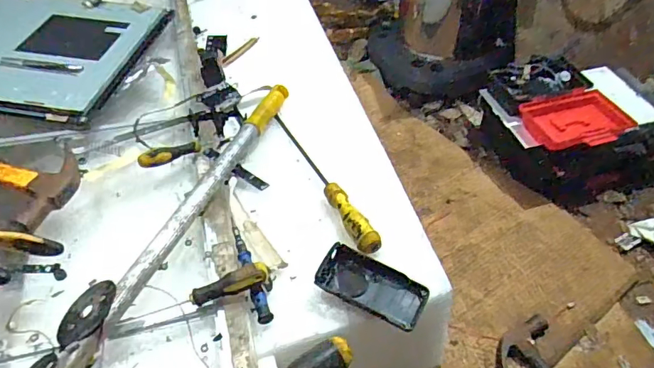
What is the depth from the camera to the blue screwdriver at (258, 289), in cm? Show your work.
Edges: (236, 226), (266, 324)
Actual size across the line of sight ≈ 12.1 cm
Size in the image = √((266 − 236)² + (324 − 226)²) = 102 px
Focal length ≈ 480 px
Distance from the camera = focal length × actual size / size in the image = 480 × 12.1 / 102 = 56.9 cm
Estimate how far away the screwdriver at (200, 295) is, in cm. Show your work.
Edges: (122, 321), (270, 269)
Actual size across the line of sight ≈ 16.9 cm
Size in the image = √((270 − 122)² + (321 − 269)²) = 157 px
Distance from the camera = focal length × actual size / size in the image = 480 × 16.9 / 157 = 51.7 cm
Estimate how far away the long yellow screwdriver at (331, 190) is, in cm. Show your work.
Edges: (279, 116), (368, 254)
Actual size across the line of sight ≈ 22.0 cm
Size in the image = √((368 − 279)² + (254 − 116)²) = 164 px
Distance from the camera = focal length × actual size / size in the image = 480 × 22.0 / 164 = 64.4 cm
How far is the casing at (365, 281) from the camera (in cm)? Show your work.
Edges: (322, 261), (422, 311)
Actual size across the line of sight ≈ 12.4 cm
Size in the image = √((422 − 322)² + (311 − 261)²) = 112 px
Distance from the camera = focal length × actual size / size in the image = 480 × 12.4 / 112 = 53.1 cm
